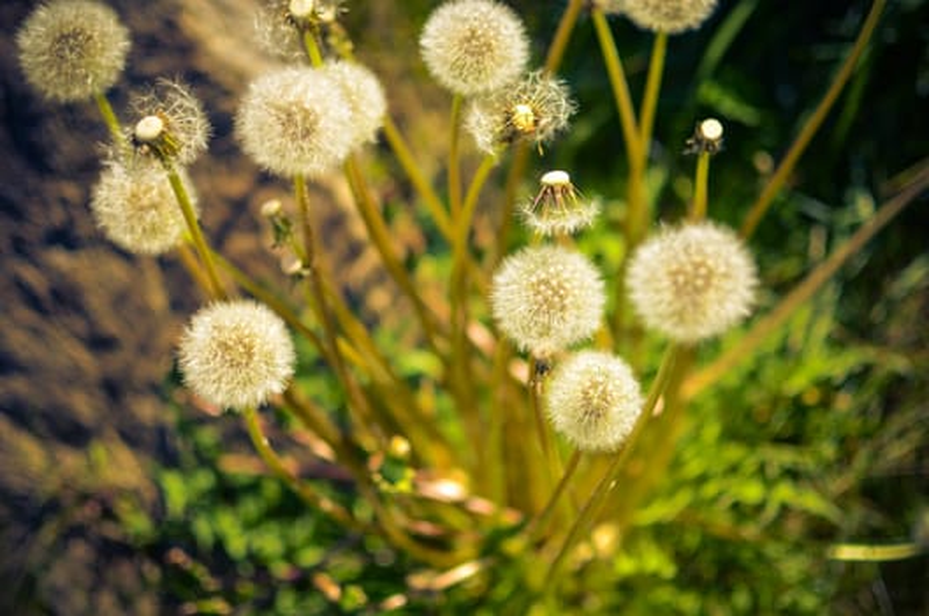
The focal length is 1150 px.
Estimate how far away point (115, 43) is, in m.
0.460
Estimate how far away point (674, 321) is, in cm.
38.7
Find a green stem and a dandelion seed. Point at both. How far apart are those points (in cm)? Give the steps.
Green stem: at (614, 467), depth: about 42.7 cm
Dandelion seed: at (692, 282), depth: about 38.7 cm
Gap across the image: about 7.1 cm
Depth gap = 42.7 - 38.7 = 4.0 cm
Distance = sqrt(gap across the image^2 + depth gap^2) = sqrt(7.1^2 + 4.0^2) = 8.1 cm
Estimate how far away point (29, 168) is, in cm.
58.8
